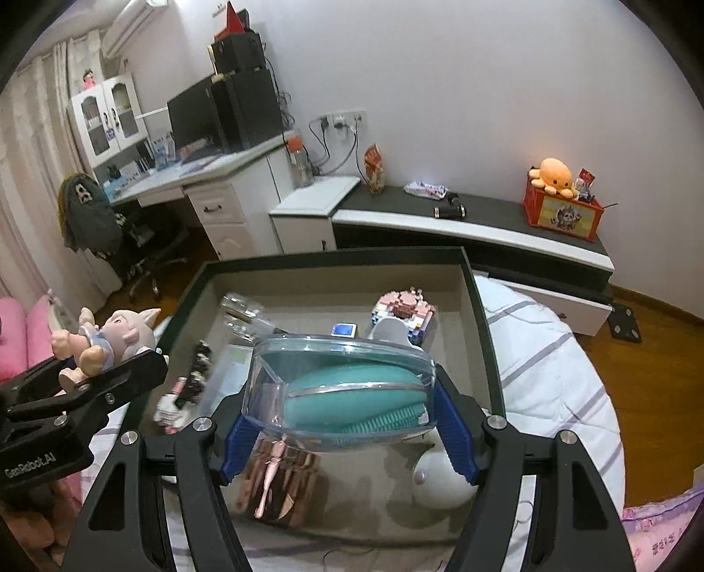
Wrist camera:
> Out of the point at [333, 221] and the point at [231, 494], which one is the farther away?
point at [333, 221]
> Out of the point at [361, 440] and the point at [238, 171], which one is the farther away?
point at [238, 171]
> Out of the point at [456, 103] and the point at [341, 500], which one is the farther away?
point at [456, 103]
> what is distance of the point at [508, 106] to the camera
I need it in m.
0.716
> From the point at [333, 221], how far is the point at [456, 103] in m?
0.722
